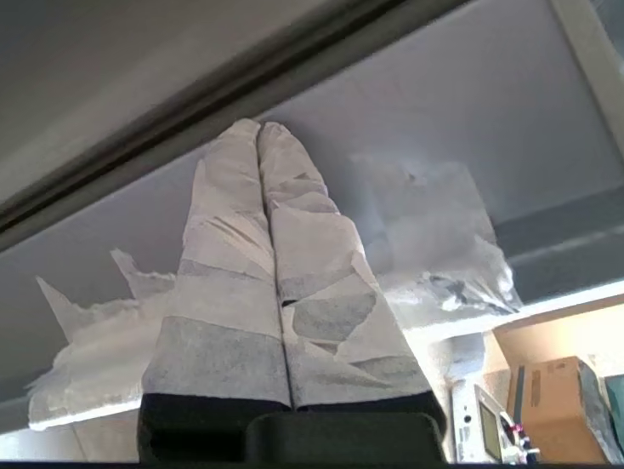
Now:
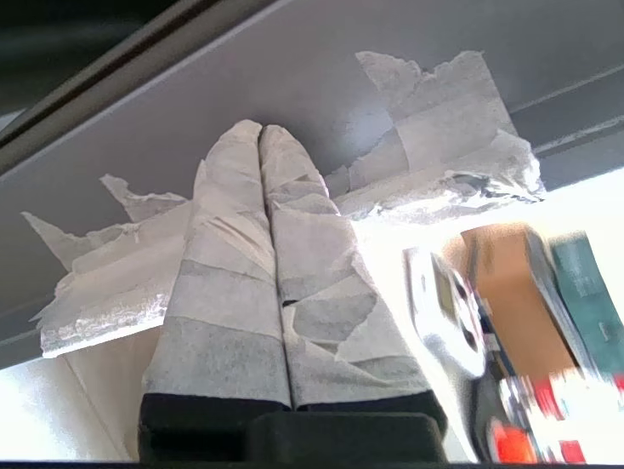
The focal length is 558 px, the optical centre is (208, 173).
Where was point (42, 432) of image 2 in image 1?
out of view
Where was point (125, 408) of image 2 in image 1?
out of view
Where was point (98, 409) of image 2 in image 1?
out of view
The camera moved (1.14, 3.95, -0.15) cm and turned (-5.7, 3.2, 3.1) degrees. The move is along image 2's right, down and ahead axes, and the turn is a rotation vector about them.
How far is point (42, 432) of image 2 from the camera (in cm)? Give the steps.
Same point in image 1: out of view, so can't triangulate
Depth ≈ 122.8 cm
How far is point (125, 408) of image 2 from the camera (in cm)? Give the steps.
Same point in image 1: out of view, so can't triangulate
Depth ≈ 140.2 cm
